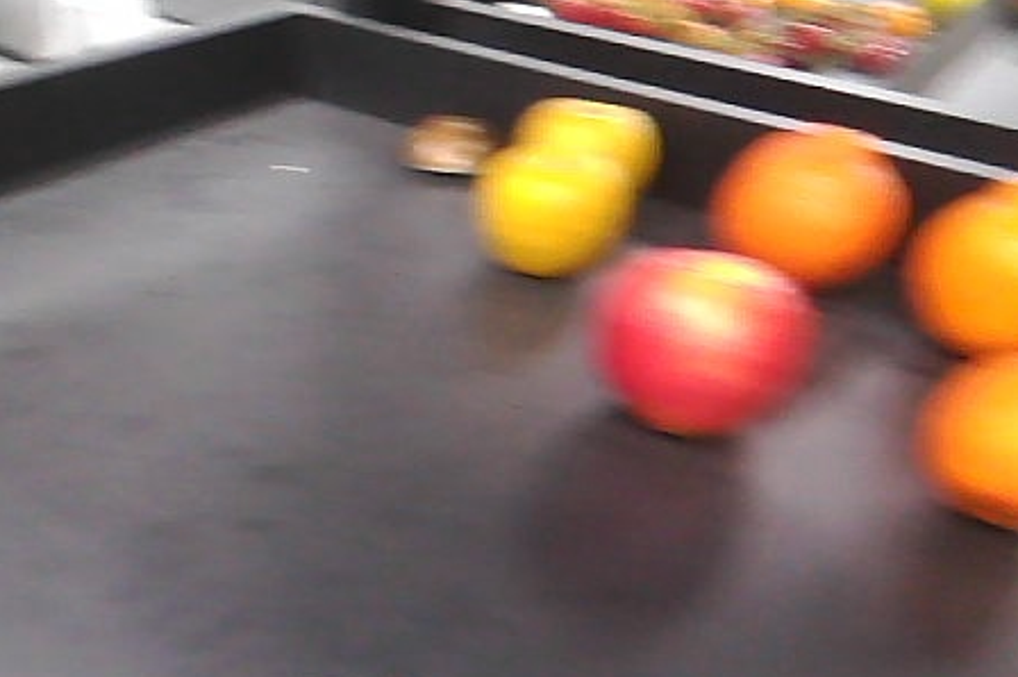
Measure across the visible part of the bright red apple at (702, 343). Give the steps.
Actual span ≈ 8.7 cm
Opposite edges: (688, 434), (716, 254)
Span in pixels = √((716 - 688)² + (434 - 254)²) = 182 px
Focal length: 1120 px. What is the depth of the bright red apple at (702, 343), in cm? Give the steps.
Depth = focal length × actual span / span in pixels = 1120 × 8.7 / 182 = 53.5 cm
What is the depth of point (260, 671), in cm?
43.3
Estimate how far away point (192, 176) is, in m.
0.858
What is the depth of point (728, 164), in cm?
76.7
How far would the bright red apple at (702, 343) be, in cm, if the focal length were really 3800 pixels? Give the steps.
Depth = focal length × actual span / span in pixels = 3800 × 8.7 / 182 = 181.6 cm
